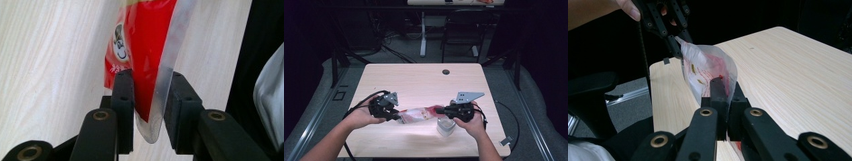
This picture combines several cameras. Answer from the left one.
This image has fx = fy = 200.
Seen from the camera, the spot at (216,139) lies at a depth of 0.062 m.
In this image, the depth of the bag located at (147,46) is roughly 0.089 m.
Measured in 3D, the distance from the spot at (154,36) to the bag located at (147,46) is 0.006 m.
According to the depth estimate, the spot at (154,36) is 0.085 m from the camera.
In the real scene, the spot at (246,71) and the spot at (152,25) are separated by 0.327 m, point to point.
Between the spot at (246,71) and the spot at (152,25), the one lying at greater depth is the spot at (246,71).
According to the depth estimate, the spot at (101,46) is 0.273 m from the camera.
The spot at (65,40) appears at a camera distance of 0.272 m.
